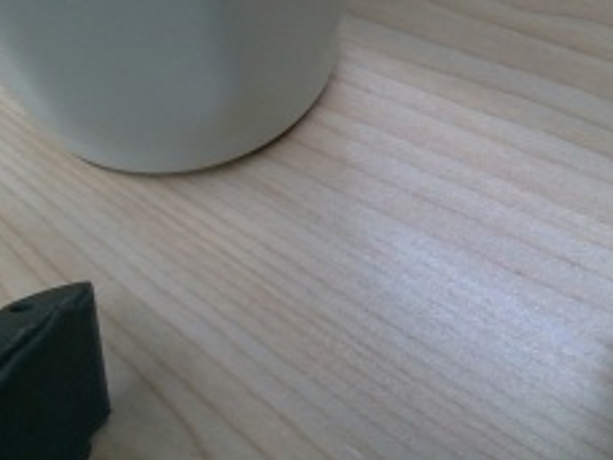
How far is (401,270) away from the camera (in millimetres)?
111

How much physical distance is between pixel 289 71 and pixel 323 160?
0.02 meters

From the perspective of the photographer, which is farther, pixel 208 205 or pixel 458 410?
pixel 208 205

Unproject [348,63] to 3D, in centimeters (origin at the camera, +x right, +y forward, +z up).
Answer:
(1.0, 13.6, 3.8)

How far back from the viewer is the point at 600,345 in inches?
4.02

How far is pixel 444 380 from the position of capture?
100 millimetres

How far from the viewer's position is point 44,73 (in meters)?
0.10

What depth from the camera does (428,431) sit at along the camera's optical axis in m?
0.10

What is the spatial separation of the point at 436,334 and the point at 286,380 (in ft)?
0.09

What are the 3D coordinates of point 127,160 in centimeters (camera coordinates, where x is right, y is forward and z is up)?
(-3.5, 11.7, 1.4)

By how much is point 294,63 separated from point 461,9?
5.7 cm

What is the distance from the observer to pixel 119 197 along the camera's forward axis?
12.1 cm

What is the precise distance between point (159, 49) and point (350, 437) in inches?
2.71

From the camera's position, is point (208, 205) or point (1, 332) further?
point (208, 205)

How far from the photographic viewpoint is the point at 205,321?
0.353 ft

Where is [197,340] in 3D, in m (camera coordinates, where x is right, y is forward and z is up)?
(-0.020, 0.106, -0.020)

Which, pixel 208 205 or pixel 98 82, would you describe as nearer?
pixel 98 82

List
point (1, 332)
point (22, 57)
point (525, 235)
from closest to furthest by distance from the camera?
point (1, 332) → point (22, 57) → point (525, 235)

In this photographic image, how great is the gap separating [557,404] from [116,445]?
7.5 cm

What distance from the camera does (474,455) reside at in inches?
3.71

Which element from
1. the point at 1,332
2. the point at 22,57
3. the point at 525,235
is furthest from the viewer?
the point at 525,235

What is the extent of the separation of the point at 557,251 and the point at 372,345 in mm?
41

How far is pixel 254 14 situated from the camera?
0.09m
